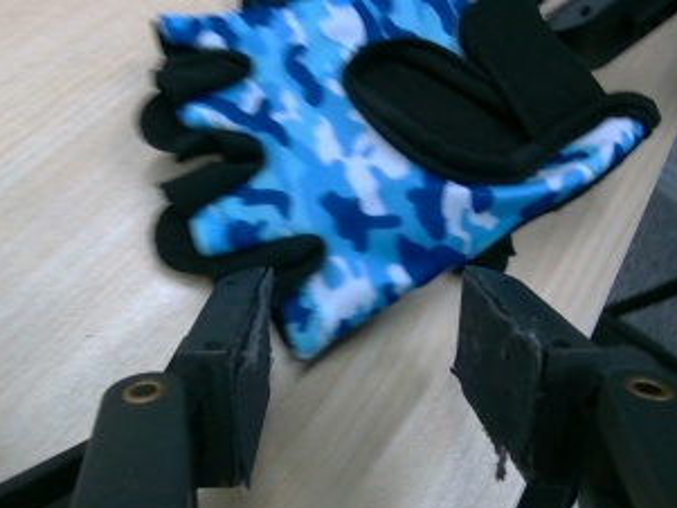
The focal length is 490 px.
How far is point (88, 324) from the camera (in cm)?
10.6
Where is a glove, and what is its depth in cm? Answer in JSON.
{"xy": [399, 147], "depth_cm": 11.5}
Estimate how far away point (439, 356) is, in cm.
12.1
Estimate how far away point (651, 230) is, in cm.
116.9
